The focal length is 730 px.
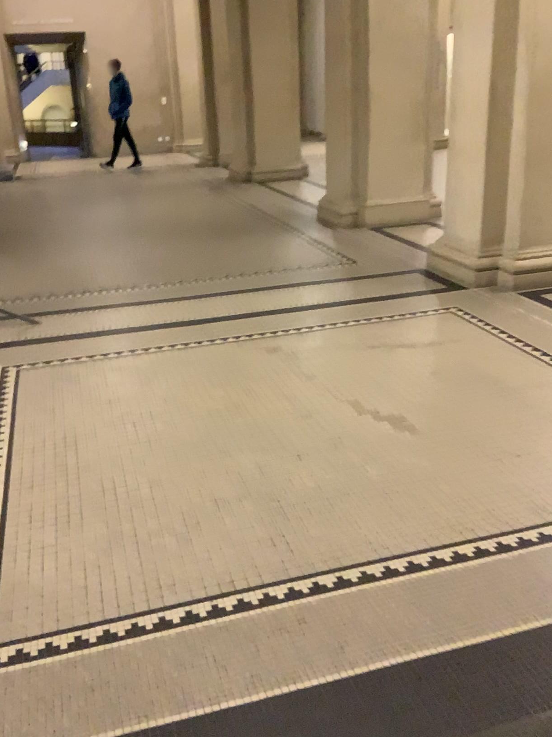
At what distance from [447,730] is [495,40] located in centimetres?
439

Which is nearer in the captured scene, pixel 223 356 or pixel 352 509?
pixel 352 509

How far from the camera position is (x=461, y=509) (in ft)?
8.54

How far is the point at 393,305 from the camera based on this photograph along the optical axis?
192 inches

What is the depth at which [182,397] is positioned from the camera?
3.59 metres

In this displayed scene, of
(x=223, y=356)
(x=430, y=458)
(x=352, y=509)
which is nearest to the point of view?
(x=352, y=509)

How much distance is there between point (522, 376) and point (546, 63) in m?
2.34

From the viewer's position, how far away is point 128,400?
3.57 m

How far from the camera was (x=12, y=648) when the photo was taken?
203 centimetres

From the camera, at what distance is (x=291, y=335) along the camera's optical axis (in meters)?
4.39

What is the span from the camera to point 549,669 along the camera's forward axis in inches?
75.0

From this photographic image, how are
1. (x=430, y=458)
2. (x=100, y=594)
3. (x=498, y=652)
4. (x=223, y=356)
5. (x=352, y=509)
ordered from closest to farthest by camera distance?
1. (x=498, y=652)
2. (x=100, y=594)
3. (x=352, y=509)
4. (x=430, y=458)
5. (x=223, y=356)

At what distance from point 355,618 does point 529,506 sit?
33.7 inches

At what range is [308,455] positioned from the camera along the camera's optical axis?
3.00 meters

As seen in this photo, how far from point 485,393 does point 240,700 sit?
2.11m

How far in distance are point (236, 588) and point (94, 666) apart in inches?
18.8

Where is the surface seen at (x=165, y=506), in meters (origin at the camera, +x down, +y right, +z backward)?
(0.50, -0.40, -2.67)

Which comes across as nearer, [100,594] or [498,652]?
[498,652]

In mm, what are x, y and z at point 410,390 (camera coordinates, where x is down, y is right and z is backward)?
(107, 659, -3577)

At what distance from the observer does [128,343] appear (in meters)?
4.36

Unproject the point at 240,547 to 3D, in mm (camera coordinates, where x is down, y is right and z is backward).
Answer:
(592, -118, -2436)

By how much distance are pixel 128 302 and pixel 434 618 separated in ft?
11.2

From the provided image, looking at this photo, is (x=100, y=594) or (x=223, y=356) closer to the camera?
(x=100, y=594)
